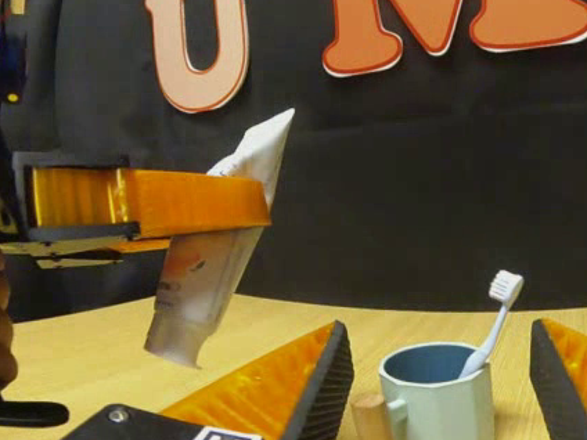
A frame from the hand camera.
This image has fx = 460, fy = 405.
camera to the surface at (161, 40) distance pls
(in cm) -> about 72.4 cm
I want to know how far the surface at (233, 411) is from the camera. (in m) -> about 0.108 m
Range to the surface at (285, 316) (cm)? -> about 63.0 cm
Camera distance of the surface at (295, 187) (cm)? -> about 65.3 cm
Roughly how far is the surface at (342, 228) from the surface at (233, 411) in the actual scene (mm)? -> about 532 mm
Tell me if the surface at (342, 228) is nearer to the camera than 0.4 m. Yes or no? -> no
